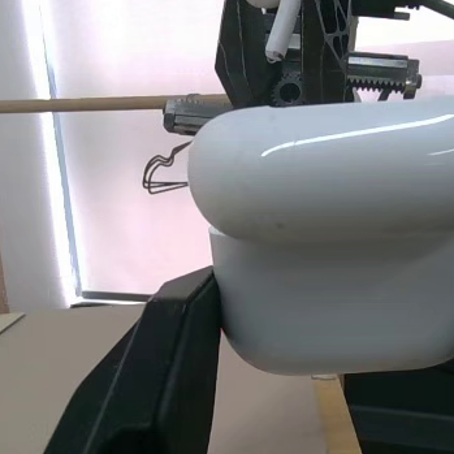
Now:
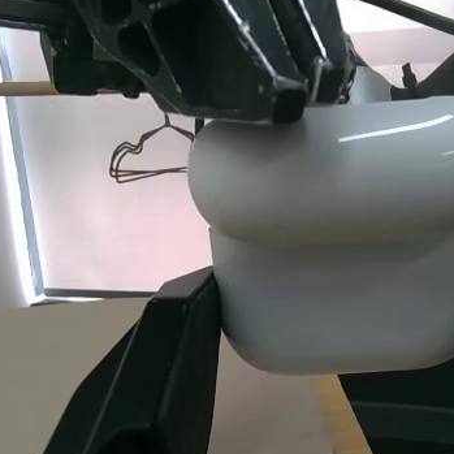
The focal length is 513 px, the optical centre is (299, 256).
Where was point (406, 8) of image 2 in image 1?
moved
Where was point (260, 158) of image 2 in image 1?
moved
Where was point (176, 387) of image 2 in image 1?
on the gripper
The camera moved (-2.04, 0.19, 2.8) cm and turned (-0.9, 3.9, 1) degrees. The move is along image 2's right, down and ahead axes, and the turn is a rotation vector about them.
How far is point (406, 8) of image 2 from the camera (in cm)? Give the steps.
Match in image 1: it moved, so can't triangulate
Depth by eye ≈ 21.7 cm
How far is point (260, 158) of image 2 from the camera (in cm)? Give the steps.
Match in image 1: it moved, so can't triangulate
Depth by eye ≈ 7.5 cm
